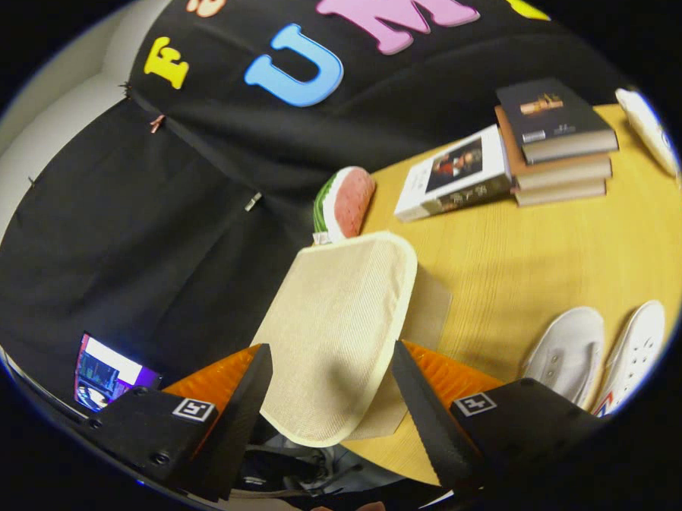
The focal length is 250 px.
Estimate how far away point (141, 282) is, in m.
0.77
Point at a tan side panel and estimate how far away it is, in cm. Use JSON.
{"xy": [429, 306], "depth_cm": 28.2}
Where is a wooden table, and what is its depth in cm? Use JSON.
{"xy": [525, 260], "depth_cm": 27.0}
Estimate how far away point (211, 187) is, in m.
0.99
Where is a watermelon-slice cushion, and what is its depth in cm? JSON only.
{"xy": [345, 202], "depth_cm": 62.0}
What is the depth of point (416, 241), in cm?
47.5
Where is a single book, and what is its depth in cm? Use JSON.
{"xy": [454, 173], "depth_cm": 41.1}
